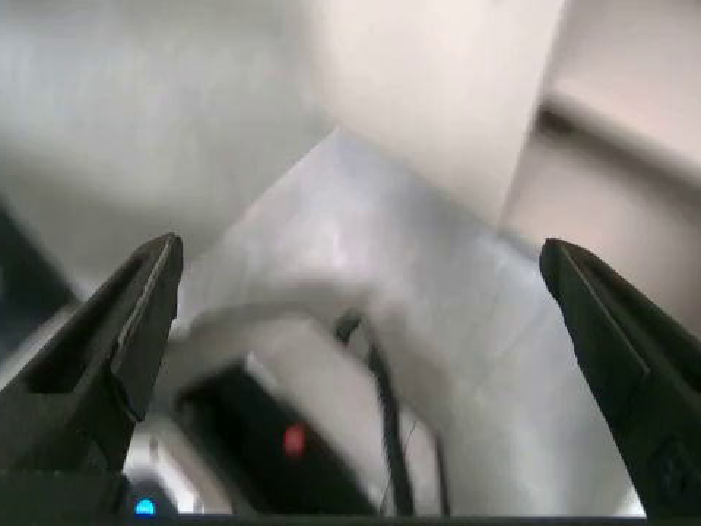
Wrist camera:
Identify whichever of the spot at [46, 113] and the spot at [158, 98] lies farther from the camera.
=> spot at [158, 98]
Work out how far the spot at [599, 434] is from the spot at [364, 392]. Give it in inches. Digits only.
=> 14.5
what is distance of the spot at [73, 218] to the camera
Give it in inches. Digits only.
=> 27.6
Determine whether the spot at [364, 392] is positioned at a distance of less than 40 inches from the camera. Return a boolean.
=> true
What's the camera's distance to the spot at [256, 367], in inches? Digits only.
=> 25.9
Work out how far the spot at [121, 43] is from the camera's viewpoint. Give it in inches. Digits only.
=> 22.9
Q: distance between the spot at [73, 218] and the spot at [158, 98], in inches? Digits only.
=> 8.7
